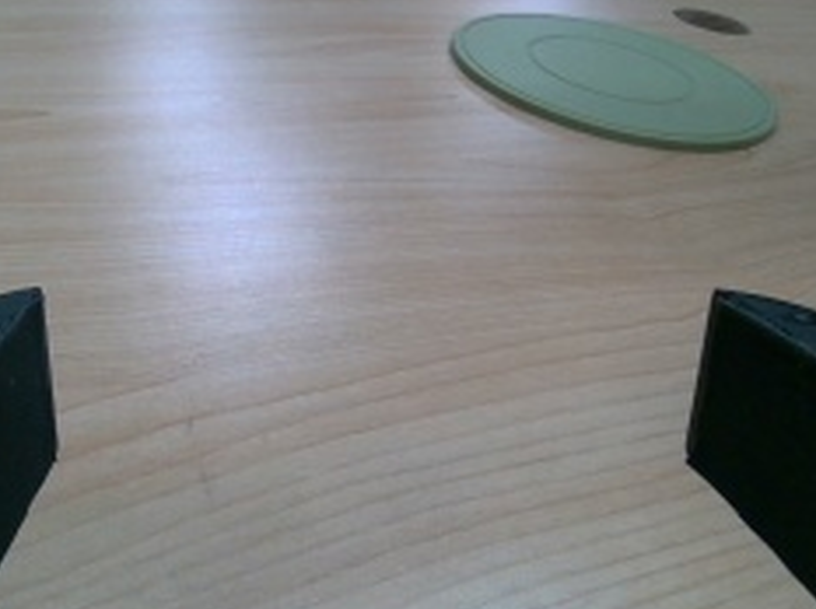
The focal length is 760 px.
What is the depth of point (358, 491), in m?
0.17
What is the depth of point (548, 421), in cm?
18.9
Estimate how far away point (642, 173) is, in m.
0.30
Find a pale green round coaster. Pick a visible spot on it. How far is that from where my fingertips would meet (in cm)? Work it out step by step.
Where the fingertips would meet: pixel (369, 334), depth ≈ 11.4 cm
Pale green round coaster: pixel (621, 82), depth ≈ 37.2 cm
Forward = object depth − fingertip depth = 37.2 − 11.4 = 25.8 cm
Right of the fingertips ≈ 14.6 cm
Down from the fingertips ≈ -10.7 cm
Straight-line distance = √(forward² + right² + down²) = √(25.8² + 14.6² + (-10.7)²) = 31.5 cm
